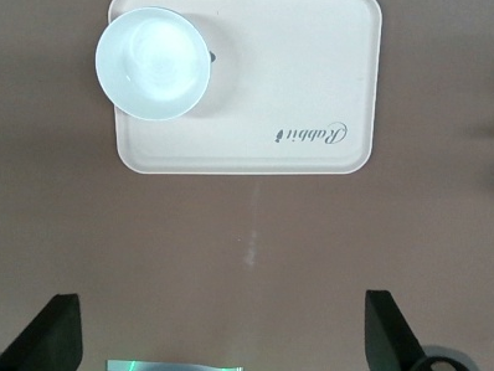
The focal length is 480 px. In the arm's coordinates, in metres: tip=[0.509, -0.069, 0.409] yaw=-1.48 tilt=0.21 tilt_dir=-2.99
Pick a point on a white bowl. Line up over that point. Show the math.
White bowl: pixel (150, 55)
Spot straight below the gripper: (241, 69)
Offset right in the picture ≈ -0.100 m
Offset up in the picture ≈ 0.022 m
Picture right, in the arm's axes = (cos(yaw), sin(yaw)) = (cos(-1.48), sin(-1.48)) = (0.091, -0.996)
Picture up, in the arm's axes = (-sin(yaw), cos(yaw)) = (0.996, 0.091)
Move = offset right × picture right + offset up × picture up = -0.100 × (0.091, -0.996) + 0.022 × (0.996, 0.091) = (0.013, 0.102) m
Target = tip + move = (0.509, -0.069) + (0.013, 0.102) = (0.522, 0.033) m
Length of the move = √(0.013² + 0.102²) = 0.103 m
Lined up to begin with (within 0.02 m)? 0.103 ≥ 0.02, so no
